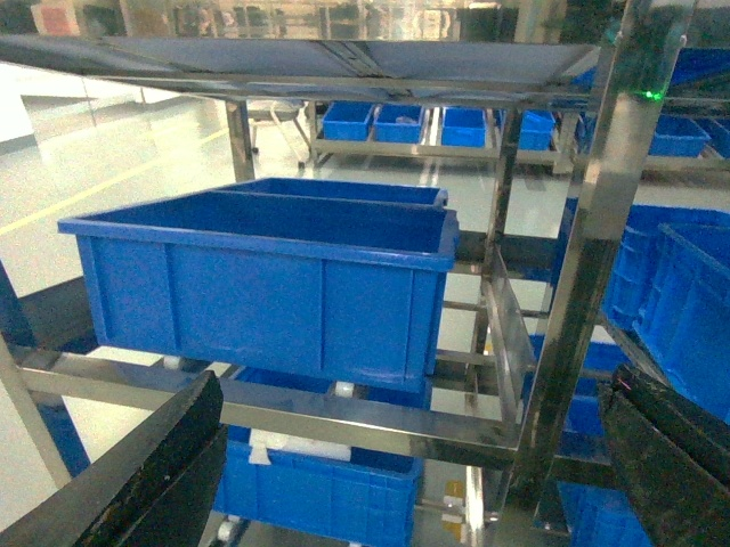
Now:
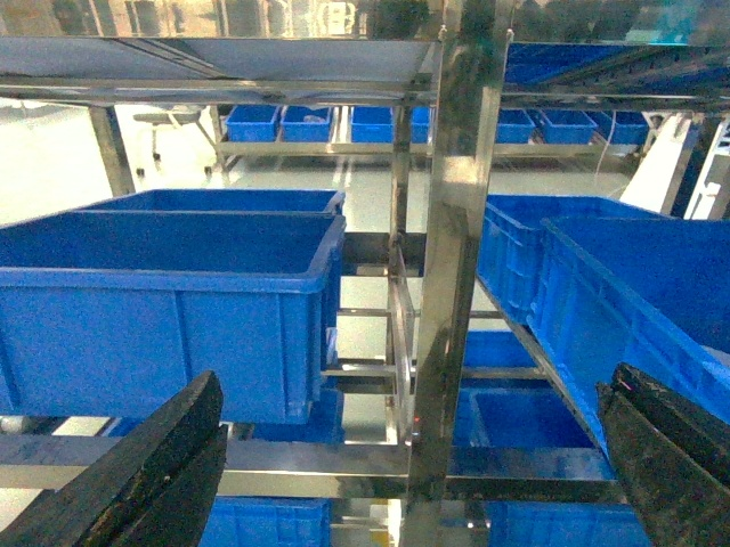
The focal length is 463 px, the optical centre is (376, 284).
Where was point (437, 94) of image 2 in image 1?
[603, 93]
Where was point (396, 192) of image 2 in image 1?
[496, 194]
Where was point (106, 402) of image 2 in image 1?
[248, 352]
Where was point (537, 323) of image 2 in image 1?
[645, 328]
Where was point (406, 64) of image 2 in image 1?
[554, 66]
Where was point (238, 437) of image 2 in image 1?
[358, 397]
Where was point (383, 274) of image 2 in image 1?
[476, 272]
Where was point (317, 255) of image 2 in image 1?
[443, 240]
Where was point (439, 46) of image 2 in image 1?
[610, 50]
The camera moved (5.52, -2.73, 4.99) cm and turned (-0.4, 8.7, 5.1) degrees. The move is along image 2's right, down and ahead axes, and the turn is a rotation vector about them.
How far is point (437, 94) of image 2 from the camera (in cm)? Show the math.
In image 1: (603, 93)
Lens distortion: small
Without the rotation = (603, 93) rotated by (0.4, -8.7, -5.1) degrees = (505, 85)
Parallax in x = 505 - 437 = 68 px
Pixels from centre = 505 - 376 = 129 px
Depth = (focal length * move right - pixels from centre * move ahead) / parallax = (463 * 5.52 - 129 * 4.99) / 68 = (2555.76 - 643.71) / 68 = 1912.05 / 68 = 28.1 cm
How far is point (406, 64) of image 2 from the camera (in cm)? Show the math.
In image 1: (554, 66)
Lens distortion: small
Without the rotation = (554, 66) rotated by (0.4, -8.7, -5.1) degrees = (459, 60)
Parallax in x = 459 - 406 = 53 px
Pixels from centre = 459 - 376 = 83 px
Depth = (focal length * move right - pixels from centre * move ahead) / parallax = (463 * 5.52 - 83 * 4.99) / 53 = (2555.76 - 414.17) / 53 = 2141.59 / 53 = 40.4 cm
